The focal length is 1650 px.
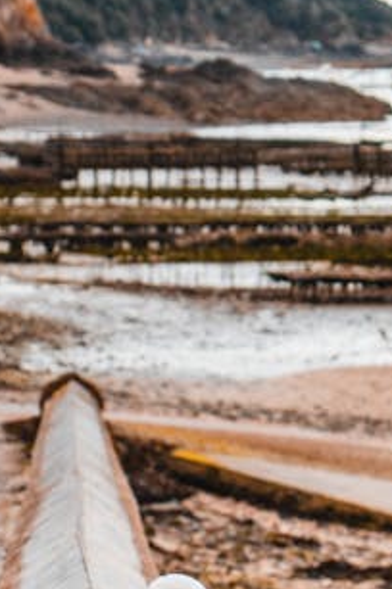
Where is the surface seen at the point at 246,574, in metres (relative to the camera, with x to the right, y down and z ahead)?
(0.32, 1.75, 10.24)

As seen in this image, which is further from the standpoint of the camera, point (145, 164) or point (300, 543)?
point (145, 164)

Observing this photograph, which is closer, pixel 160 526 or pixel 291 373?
pixel 160 526

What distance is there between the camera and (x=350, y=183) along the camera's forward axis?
57882mm

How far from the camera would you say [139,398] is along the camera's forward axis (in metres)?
19.1

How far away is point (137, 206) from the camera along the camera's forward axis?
4715 cm

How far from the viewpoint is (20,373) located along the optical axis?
1998 centimetres

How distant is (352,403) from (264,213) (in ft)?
82.9

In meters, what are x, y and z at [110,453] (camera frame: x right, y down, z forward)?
(-0.55, 1.03, 10.60)

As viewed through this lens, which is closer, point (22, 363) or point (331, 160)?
point (22, 363)

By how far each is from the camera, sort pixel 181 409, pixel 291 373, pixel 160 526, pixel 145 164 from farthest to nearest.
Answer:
1. pixel 145 164
2. pixel 291 373
3. pixel 181 409
4. pixel 160 526

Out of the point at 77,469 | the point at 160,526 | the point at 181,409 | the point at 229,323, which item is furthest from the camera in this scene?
the point at 229,323

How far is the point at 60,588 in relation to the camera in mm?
6431

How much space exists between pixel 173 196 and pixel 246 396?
93.4 ft

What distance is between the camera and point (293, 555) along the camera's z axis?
10.9 m

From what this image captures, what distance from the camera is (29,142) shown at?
233 feet

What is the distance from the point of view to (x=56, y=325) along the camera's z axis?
25.3 m

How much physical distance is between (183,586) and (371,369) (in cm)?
1906

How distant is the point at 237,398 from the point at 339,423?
2.07 meters

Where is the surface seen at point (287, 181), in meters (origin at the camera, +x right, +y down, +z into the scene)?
(3.20, -3.98, 58.71)

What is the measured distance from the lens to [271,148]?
227 feet

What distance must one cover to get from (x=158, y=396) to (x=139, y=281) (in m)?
12.6

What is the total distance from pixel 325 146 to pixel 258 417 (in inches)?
2114
